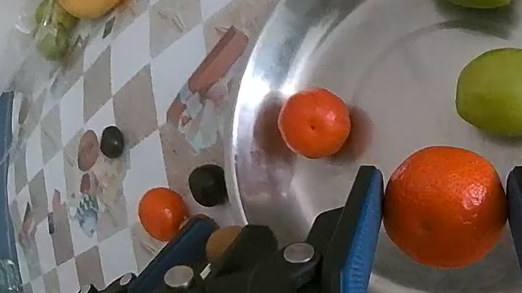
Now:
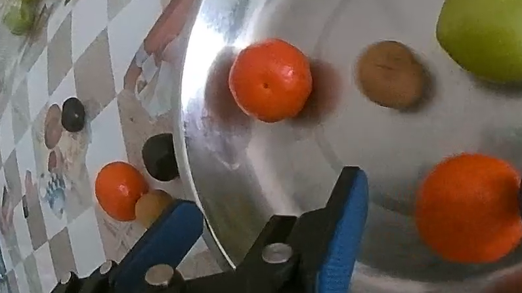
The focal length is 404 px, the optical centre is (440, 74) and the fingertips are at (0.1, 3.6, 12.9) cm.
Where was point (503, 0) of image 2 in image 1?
[511, 64]
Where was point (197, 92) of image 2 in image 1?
[247, 130]
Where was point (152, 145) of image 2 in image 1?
[199, 174]
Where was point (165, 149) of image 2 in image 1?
[211, 178]
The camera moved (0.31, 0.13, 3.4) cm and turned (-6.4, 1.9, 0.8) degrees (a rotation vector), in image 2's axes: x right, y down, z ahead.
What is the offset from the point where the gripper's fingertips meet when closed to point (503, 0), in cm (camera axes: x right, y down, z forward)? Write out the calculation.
In image 1: (511, 64)
Lens distortion: small
Without the rotation = (511, 64) rotated by (6.4, -1.9, -0.8) degrees = (497, 18)
Disparity in y = 18 - 0 = 18 px
Pixels from centre = 18 - 74 = -56 px
Depth = (focal length * move down - pixels from centre * move ahead) / disparity = (404 * 0.13 - (-56) * 3.4) / 18 = (52.52 - (-190.4)) / 18 = 242.92 / 18 = 13.5 cm
Right of the camera = (x - centre x) * depth / focal length = (503 - 440) * 13.5 / 404 = 2.1 cm
Down from the camera = (y - centre y) * depth / focal length = (0 - 74) * 13.5 / 404 = -2.5 cm
From the fingertips = (right, down, depth) - fingertips = (2.1, -2.5, 13.5) - (0.1, 3.6, 12.9) = (2.0, -6.1, 0.6) cm
Would closing now pinch that exact spot? no
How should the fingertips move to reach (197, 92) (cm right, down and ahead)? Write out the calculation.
In image 1: (247, 130)
Lens distortion: too large to triangulate
Depth: about 16.8 cm
Right of the camera: about -11.6 cm
Down from the camera: about 0.9 cm
From the fingertips = (right, down, depth) - fingertips = (-11.6, 0.9, 16.8) - (0.1, 3.6, 12.9) = (-11.7, -2.7, 3.9) cm
Would closing now pinch that exact spot? no
